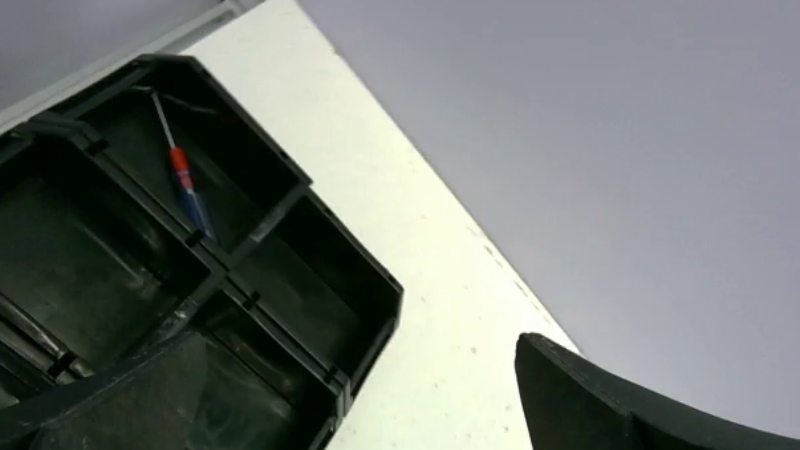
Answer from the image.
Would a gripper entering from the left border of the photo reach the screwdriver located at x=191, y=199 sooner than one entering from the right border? Yes
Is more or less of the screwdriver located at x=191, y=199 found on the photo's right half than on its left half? Less
